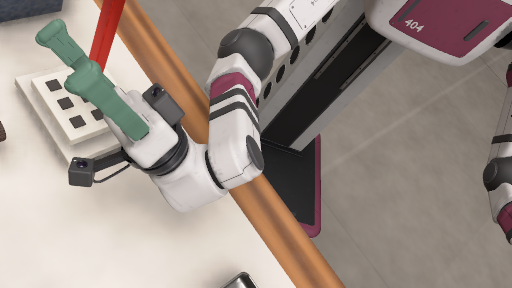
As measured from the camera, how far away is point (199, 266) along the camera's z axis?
61.3 centimetres

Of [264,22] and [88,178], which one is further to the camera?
[264,22]

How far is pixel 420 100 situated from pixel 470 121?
1.117 feet

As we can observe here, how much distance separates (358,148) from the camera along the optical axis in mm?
2042

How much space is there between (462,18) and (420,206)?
132.4cm

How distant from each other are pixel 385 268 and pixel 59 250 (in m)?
1.454

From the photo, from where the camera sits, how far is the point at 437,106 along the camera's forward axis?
2.478m

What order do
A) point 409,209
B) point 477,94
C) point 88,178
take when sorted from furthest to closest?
1. point 477,94
2. point 409,209
3. point 88,178

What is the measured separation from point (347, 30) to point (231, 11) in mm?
1125

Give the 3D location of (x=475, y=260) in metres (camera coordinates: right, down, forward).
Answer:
(0.930, 0.494, 2.007)

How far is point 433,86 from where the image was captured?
2.560 m

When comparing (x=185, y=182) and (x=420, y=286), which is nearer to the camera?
(x=185, y=182)

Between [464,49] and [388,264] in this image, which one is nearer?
[464,49]

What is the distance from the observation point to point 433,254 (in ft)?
6.286

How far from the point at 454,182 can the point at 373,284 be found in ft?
2.583

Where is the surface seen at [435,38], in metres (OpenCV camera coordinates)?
(0.336, -0.197, 0.886)

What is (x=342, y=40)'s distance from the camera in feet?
3.718

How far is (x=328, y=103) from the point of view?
132.3cm

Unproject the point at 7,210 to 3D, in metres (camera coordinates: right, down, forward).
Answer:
(-0.286, 0.077, 0.545)

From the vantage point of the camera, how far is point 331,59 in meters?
1.181

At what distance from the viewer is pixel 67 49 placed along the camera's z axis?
46.1 cm

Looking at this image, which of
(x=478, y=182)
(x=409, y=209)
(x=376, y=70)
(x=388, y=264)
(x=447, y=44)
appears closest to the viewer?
(x=447, y=44)

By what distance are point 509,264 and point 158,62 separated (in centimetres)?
195.9
